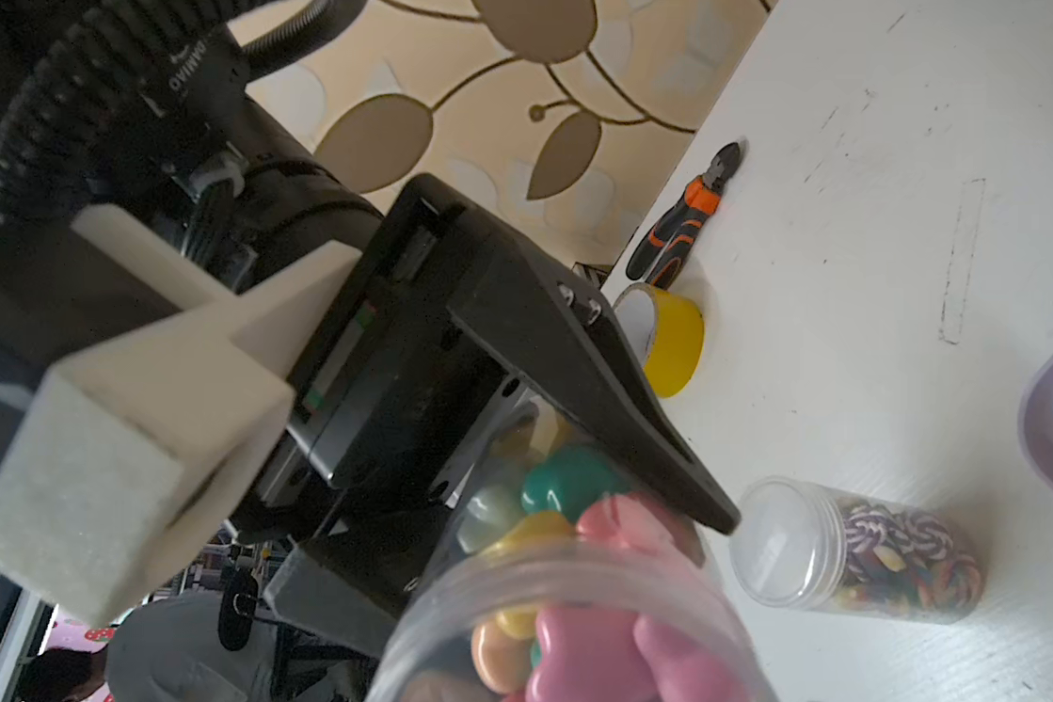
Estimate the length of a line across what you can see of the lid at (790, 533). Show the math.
True size ≈ 5.1 cm
Edge pixels: (773, 605), (803, 485)
Size in pixels = √((803 − 773)² + (605 − 485)²) = 124 px
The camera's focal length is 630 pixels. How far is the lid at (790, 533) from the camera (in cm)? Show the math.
Depth = focal length × true size / size in pixels = 630 × 5.1 / 124 = 25.9 cm
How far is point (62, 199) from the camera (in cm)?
9.4
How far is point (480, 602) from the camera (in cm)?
10.2
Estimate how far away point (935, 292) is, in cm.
36.1
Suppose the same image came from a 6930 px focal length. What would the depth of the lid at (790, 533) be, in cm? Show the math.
Depth = focal length × true size / size in pixels = 6930 × 5.1 / 124 = 285.0 cm
